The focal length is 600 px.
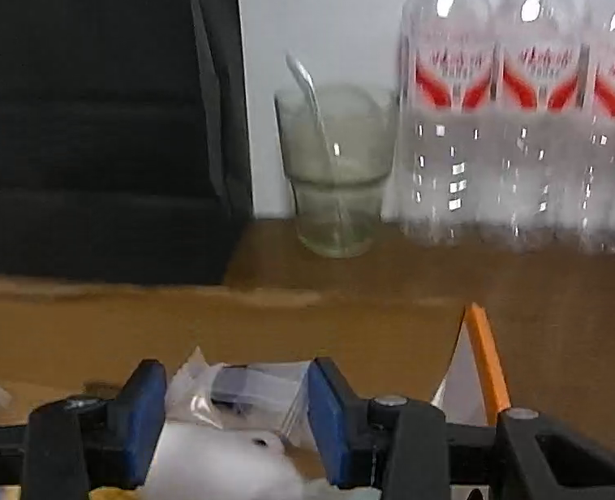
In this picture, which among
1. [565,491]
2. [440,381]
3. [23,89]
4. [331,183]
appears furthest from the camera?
[331,183]

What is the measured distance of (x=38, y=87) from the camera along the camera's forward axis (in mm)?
348

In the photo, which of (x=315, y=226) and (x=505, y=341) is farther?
(x=315, y=226)

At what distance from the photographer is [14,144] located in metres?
0.37

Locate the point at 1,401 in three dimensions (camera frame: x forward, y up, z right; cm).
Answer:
(29.4, -8.5, -16.6)

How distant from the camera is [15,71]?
34.6 centimetres

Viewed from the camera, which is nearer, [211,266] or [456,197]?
[211,266]

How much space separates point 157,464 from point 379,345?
0.11 m

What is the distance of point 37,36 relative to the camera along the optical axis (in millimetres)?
333

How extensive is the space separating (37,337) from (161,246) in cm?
12.1

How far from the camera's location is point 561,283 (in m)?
0.40

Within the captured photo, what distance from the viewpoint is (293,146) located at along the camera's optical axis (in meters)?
0.43

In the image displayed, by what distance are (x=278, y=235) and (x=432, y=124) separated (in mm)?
147

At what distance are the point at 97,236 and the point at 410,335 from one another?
0.23 m

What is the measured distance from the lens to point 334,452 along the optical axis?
3.89 inches

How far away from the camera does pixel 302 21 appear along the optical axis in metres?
0.42

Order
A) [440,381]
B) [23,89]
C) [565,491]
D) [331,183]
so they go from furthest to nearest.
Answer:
1. [331,183]
2. [23,89]
3. [440,381]
4. [565,491]

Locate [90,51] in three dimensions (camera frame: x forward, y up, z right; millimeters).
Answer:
(332, 120, -129)

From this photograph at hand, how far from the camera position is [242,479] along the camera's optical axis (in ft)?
0.68

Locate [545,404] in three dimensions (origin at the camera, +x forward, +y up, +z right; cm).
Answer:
(30.2, -8.3, 13.0)

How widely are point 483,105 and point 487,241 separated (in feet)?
0.37

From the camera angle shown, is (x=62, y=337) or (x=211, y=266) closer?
(x=62, y=337)

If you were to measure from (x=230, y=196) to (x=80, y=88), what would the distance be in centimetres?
12.1
